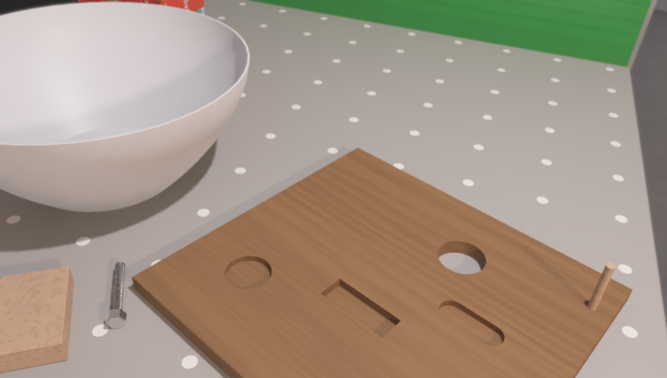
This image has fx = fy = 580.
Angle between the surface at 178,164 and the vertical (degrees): 32
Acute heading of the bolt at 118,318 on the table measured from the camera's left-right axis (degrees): 77
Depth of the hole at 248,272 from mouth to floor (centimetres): 0.4
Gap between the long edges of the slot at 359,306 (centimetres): 1.7
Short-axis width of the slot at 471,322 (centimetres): 1.5
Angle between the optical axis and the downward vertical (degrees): 53
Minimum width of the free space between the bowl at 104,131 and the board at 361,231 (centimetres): 4.5
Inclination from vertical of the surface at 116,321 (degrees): 1
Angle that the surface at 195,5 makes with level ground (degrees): 90
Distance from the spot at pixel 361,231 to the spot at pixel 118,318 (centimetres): 15.6
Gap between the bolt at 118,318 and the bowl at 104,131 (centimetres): 4.2
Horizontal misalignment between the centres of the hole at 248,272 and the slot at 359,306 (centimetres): 7.0
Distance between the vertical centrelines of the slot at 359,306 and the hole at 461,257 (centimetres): 7.9
